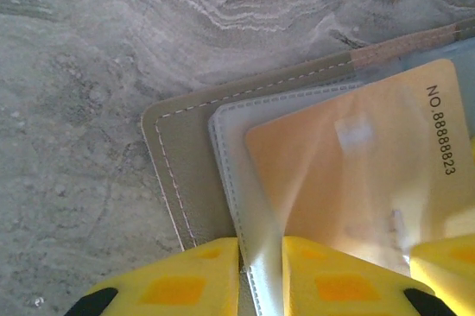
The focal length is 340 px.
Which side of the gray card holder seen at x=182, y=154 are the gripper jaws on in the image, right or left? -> right
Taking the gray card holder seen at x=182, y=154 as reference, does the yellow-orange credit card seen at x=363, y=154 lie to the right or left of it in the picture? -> right
